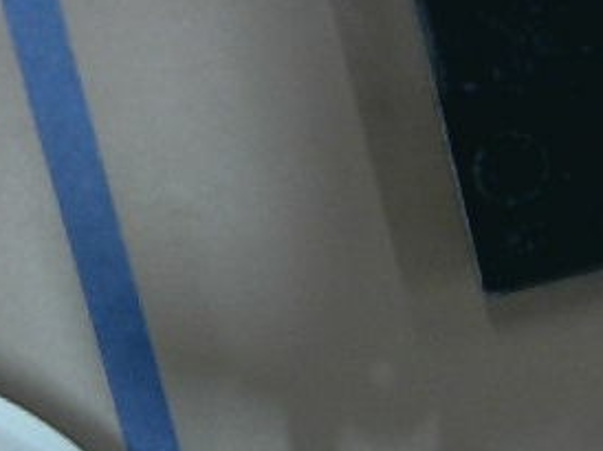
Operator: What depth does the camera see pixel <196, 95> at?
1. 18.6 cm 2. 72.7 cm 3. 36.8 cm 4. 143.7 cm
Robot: 1
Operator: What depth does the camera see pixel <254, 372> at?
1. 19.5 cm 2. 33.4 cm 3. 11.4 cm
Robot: 1
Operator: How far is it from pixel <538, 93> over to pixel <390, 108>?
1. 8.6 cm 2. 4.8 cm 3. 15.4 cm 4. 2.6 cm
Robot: 4
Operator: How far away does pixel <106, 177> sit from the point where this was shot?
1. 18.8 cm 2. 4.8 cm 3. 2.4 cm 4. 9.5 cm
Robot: 1
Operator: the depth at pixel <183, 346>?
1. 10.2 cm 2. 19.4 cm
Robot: 2
